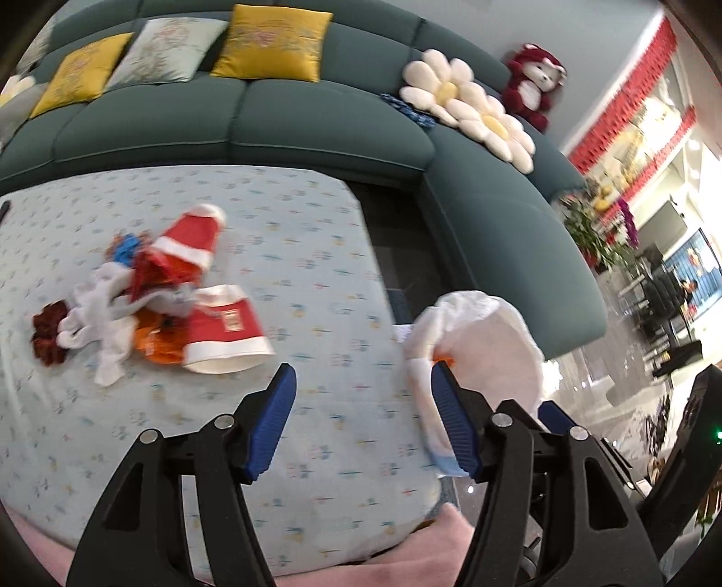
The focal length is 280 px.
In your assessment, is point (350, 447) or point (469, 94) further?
point (469, 94)

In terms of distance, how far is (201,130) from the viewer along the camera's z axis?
0.61 metres

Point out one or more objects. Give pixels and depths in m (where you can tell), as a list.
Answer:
- teal sectional sofa (315, 122): 0.730 m
- red plush toy (535, 83)
- light blue patterned cloth (293, 289): 0.338 m

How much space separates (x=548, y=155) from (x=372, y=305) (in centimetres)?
150.9

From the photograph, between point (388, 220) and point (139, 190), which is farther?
point (388, 220)

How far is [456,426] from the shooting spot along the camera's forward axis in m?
0.09

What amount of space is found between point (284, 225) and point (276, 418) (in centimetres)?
33.8

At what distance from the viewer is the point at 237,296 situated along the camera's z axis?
277mm

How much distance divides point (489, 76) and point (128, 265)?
187.5 centimetres

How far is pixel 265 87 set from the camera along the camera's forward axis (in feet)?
2.44

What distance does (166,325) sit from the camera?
0.24 meters

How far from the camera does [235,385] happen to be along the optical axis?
0.25 metres

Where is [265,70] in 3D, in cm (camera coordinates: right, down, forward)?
(-37.1, -85.6, 76.3)

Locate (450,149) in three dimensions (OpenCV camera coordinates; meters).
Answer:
(0.334, -0.544, 0.914)

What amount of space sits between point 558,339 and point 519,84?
162.2cm

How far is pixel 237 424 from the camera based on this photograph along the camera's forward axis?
0.07 meters

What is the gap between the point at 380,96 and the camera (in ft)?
3.25

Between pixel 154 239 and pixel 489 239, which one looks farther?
pixel 489 239
